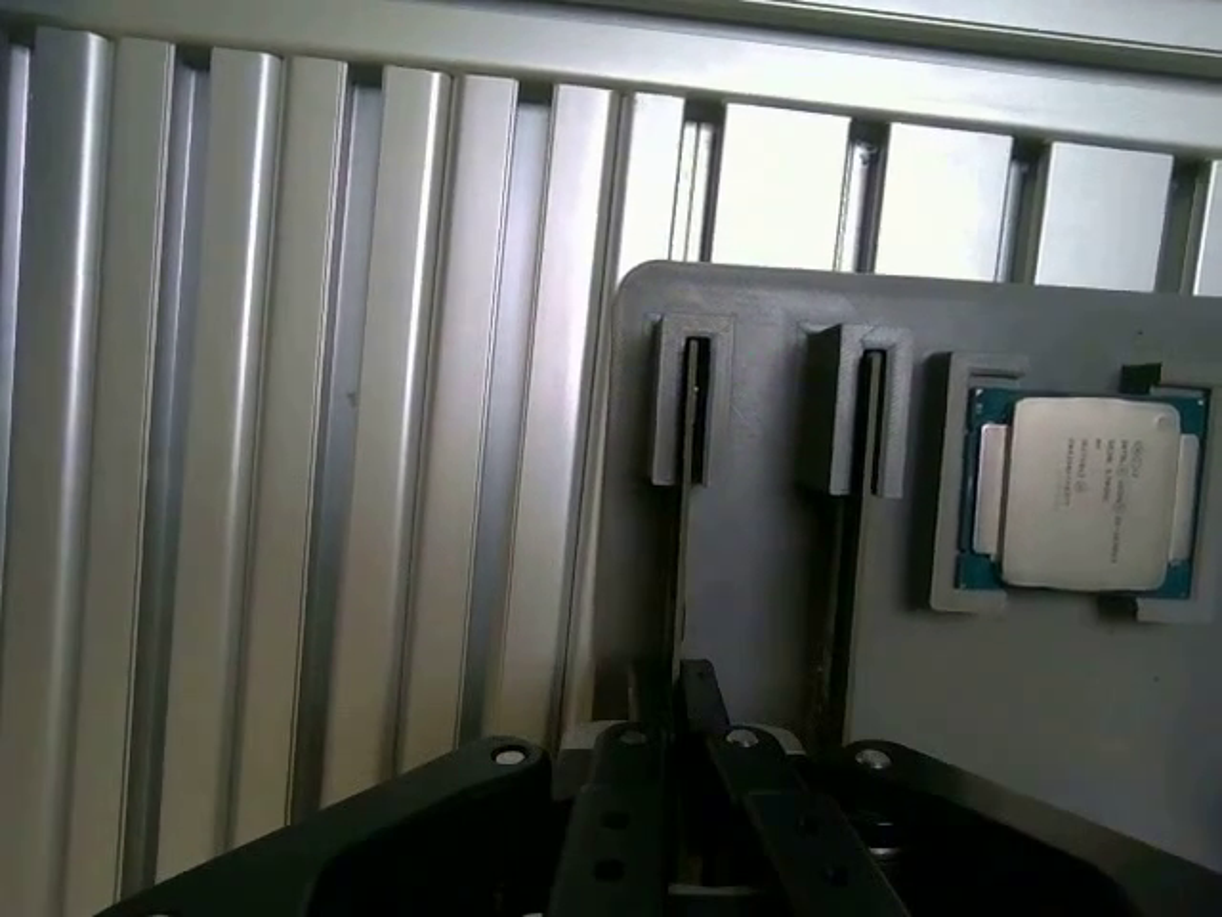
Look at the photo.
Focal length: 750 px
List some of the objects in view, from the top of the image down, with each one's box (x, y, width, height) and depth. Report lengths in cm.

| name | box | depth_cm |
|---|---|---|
| gray plastic tray | [594, 264, 628, 603] | 18.0 |
| silver CPU processor | [972, 397, 227, 195] | 16.2 |

